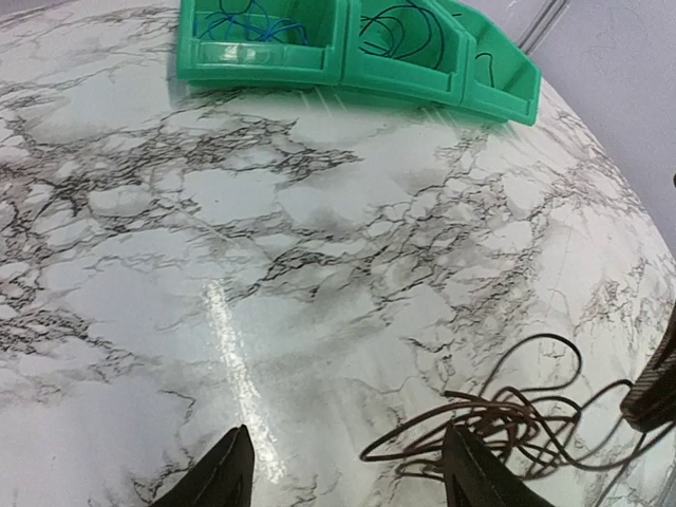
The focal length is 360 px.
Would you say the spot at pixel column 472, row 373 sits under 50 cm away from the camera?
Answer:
Yes.
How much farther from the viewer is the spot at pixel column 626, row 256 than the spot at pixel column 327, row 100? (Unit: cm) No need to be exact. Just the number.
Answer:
7
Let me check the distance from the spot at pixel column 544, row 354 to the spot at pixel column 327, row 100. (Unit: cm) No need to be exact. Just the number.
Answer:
26
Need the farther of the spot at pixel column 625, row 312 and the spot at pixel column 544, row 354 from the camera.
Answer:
spot at pixel column 625, row 312
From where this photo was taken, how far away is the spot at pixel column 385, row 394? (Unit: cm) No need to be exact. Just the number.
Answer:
17
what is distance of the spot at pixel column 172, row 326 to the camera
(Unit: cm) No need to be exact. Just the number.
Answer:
15
